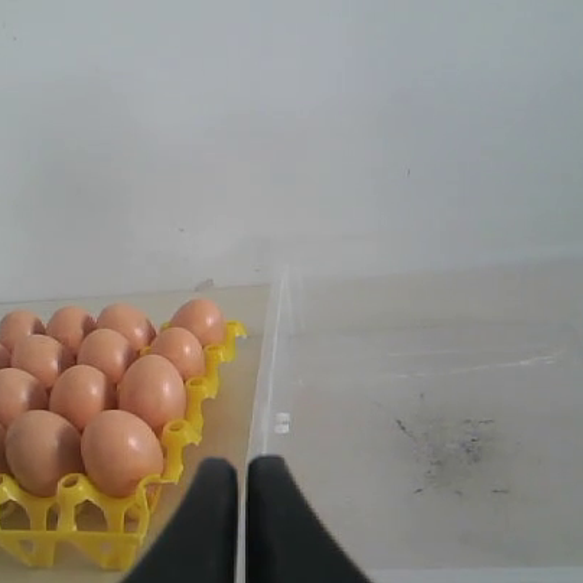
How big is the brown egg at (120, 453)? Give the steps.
Physical span ≈ 4.5 cm
Edge pixels: (94, 417), (139, 480)
Span in the image = √((139 - 94)² + (480 - 417)²) = 77 px
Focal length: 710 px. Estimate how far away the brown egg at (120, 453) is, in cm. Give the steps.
Distance from the camera = focal length × physical span / span in the image = 710 × 4.5 / 77 = 41.5 cm
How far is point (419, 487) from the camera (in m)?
0.416
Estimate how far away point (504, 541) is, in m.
0.369
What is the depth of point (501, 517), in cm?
38.5
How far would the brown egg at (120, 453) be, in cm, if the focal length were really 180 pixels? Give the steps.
Distance from the camera = focal length × physical span / span in the image = 180 × 4.5 / 77 = 10.5 cm
